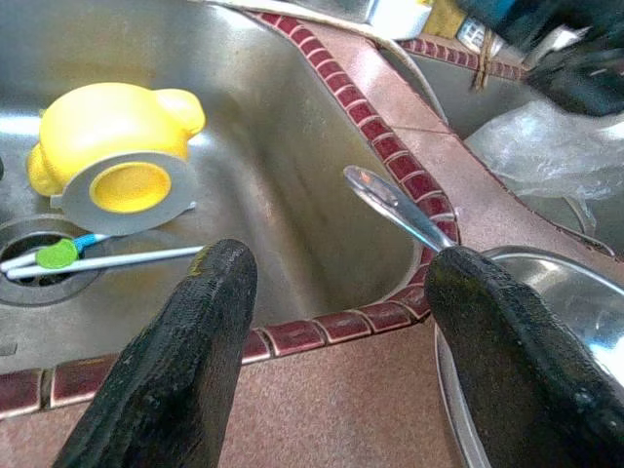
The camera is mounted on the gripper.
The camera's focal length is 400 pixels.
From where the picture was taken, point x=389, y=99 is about 0.302 m away.
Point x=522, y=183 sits 0.503 m from the camera.
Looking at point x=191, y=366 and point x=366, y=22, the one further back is point x=366, y=22.
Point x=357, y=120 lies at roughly 0.276 m from the camera.
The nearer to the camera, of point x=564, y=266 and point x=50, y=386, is point x=50, y=386.
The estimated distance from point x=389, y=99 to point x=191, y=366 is 0.283 m.
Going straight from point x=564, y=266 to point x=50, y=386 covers 0.192 m.
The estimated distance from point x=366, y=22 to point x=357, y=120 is 0.207 m.
